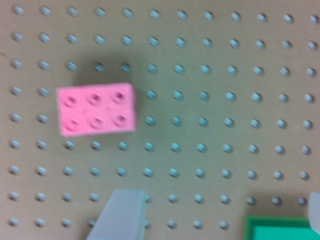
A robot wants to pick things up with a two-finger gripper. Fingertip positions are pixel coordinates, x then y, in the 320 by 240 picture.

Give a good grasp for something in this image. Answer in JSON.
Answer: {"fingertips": [[99, 75], [106, 142]]}

